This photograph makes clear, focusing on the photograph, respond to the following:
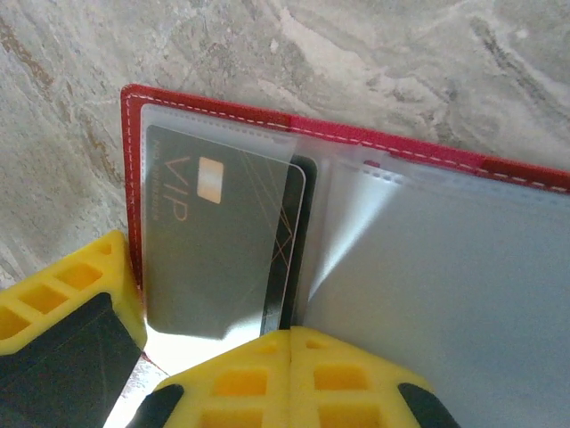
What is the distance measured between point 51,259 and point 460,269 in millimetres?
175

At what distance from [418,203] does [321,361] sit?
0.040 metres

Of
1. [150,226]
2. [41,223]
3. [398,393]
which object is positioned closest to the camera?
[398,393]

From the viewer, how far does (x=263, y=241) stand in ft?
0.314

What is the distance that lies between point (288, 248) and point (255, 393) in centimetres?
3.6

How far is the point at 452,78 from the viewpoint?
71 mm

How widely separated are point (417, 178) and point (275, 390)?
51 millimetres

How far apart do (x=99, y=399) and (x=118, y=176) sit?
7.4 centimetres

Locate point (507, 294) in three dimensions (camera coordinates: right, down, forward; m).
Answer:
(0.046, 0.017, 0.072)

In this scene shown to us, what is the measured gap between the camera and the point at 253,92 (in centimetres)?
9.4

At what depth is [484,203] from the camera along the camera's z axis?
7.0 centimetres

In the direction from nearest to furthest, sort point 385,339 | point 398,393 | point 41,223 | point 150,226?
point 398,393
point 385,339
point 150,226
point 41,223

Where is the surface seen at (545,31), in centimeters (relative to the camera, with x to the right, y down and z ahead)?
(4.7, -3.3, 6.3)

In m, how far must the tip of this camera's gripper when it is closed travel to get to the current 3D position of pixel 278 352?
0.017

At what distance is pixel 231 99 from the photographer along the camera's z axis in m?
0.098

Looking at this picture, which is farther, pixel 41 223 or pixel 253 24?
pixel 41 223

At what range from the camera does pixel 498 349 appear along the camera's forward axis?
0.248 ft

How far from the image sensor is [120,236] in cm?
12.4

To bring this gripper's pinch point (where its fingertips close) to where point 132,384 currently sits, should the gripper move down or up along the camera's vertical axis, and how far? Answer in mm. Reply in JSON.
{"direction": "down", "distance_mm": 41}

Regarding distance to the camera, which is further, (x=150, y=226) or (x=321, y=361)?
(x=150, y=226)

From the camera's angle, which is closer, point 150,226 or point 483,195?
point 483,195

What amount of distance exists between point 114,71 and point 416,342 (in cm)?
12.4

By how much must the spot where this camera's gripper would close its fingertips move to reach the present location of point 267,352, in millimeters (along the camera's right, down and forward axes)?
(-5, -4, -16)

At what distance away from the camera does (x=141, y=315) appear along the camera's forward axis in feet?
0.392

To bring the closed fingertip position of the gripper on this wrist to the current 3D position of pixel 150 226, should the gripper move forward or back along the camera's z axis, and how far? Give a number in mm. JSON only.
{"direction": "forward", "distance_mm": 21}

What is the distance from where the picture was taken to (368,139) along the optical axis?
80mm

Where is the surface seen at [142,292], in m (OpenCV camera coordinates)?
(-0.053, 0.028, 0.126)
